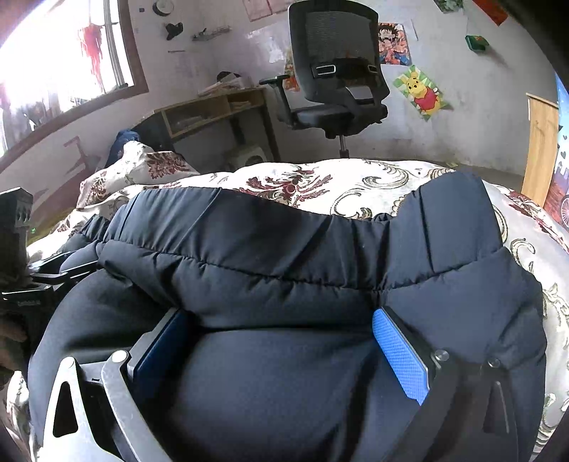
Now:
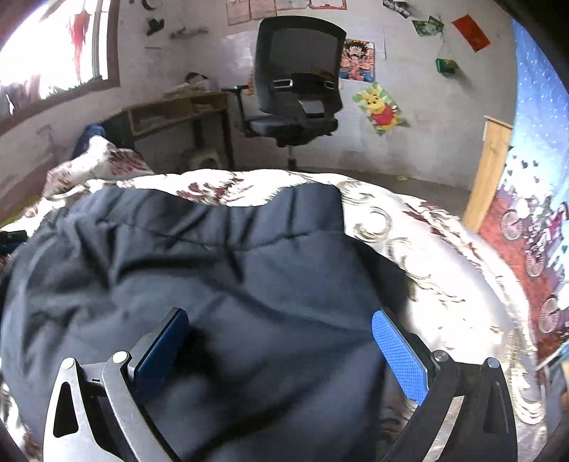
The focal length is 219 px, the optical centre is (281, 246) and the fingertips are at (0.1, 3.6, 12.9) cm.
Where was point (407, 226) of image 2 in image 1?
[520, 224]
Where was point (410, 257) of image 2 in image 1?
[535, 263]
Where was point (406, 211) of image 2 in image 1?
[511, 205]
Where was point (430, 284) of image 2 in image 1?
[557, 295]
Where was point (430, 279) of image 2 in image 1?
[557, 291]
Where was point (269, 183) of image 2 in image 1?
[347, 173]
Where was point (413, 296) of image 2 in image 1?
[546, 311]
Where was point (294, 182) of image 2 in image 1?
[380, 171]
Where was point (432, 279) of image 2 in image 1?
[558, 291]
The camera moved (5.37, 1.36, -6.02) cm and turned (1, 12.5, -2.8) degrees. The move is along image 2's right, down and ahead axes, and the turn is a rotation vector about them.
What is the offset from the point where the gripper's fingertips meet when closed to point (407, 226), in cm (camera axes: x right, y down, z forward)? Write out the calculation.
In image 1: (520, 224)
Lens distortion: too large to triangulate
Depth by eye ≈ 21.1 cm
Right of the camera ≈ 13.8 cm
Down from the camera ≈ -2.2 cm
From the fingertips = (right, down, depth) - fingertips = (13.8, -2.2, 21.1) - (0.1, 3.6, 12.9) = (13.7, -5.8, 8.2) cm
Between the fingers? no
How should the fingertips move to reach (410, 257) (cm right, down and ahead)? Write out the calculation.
In image 1: (535, 263)
Lens distortion: too large to triangulate
Depth by eye ≈ 17.6 cm
Right of the camera ≈ 11.8 cm
Down from the camera ≈ 1.0 cm
From the fingertips = (right, down, depth) - fingertips = (11.8, 1.0, 17.6) - (0.1, 3.6, 12.9) = (11.7, -2.6, 4.7) cm
Between the fingers? no
